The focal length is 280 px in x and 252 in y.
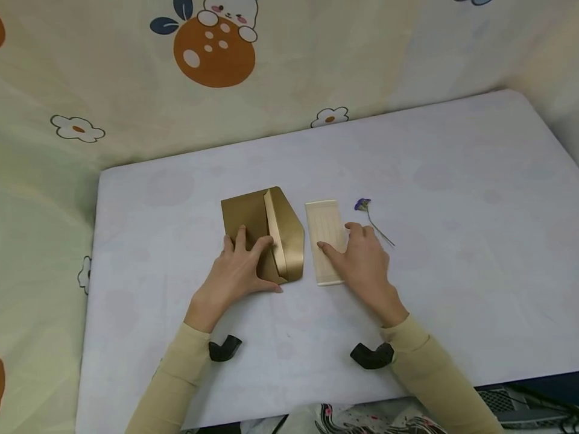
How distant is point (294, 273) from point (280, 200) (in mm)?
166

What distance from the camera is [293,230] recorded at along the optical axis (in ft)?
1.817

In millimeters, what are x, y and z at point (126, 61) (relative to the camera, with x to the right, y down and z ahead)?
(-260, -277, 441)

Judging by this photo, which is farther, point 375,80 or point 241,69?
point 375,80

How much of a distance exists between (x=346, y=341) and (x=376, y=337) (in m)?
0.049

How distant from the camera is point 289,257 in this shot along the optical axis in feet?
1.777

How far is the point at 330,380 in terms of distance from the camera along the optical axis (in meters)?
0.458

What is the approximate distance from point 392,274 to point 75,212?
2.123 ft

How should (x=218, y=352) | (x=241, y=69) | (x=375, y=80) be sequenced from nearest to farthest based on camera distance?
(x=218, y=352) < (x=241, y=69) < (x=375, y=80)

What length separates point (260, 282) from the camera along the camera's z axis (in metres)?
0.489

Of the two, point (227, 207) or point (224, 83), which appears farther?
point (227, 207)

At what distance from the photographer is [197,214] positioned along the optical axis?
0.597 metres

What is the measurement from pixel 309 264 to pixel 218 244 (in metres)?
0.190

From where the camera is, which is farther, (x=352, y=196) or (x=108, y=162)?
(x=108, y=162)

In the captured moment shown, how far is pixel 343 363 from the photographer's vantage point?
46.5cm

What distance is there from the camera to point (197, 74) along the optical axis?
19.22 inches

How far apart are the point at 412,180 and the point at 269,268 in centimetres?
34.7

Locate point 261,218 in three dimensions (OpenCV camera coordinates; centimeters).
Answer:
(-5.8, 0.4, 56.8)

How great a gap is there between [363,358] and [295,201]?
329mm

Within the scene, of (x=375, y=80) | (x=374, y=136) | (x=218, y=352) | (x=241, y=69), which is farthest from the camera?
(x=374, y=136)

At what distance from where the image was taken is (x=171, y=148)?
2.188 feet

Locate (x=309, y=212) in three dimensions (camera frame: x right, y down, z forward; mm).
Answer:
(40, -10, 574)

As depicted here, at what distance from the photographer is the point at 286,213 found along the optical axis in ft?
1.867
